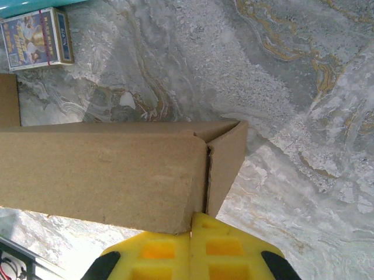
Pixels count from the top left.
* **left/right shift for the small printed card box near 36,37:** Left by 177mm
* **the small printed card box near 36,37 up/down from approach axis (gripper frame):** Up by 68mm
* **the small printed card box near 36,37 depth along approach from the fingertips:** 220mm
